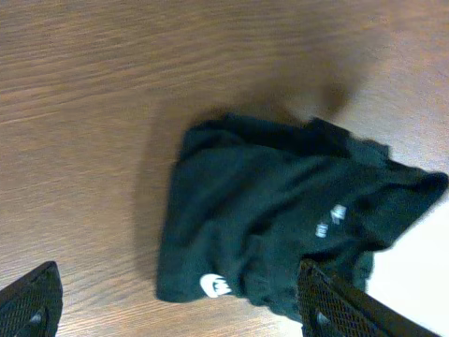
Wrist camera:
To put the cloth seen at 289,193 where the white logo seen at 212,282 is, should it go right or left in the photo?
(A) left
(B) right
(A)
Pick down or up: on screen, which way is the cloth seen at 289,193 from the white logo?
(A) up
(B) down
(A)
